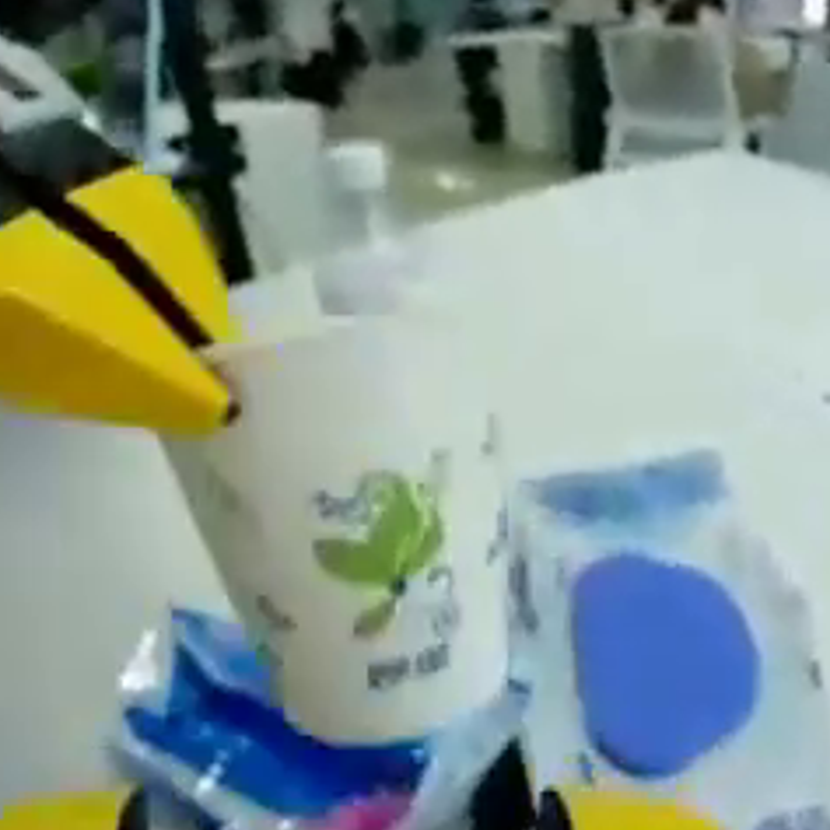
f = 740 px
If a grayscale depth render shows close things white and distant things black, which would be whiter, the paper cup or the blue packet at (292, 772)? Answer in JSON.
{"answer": "the paper cup"}
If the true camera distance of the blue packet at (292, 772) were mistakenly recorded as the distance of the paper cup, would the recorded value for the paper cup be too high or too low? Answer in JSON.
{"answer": "too high"}
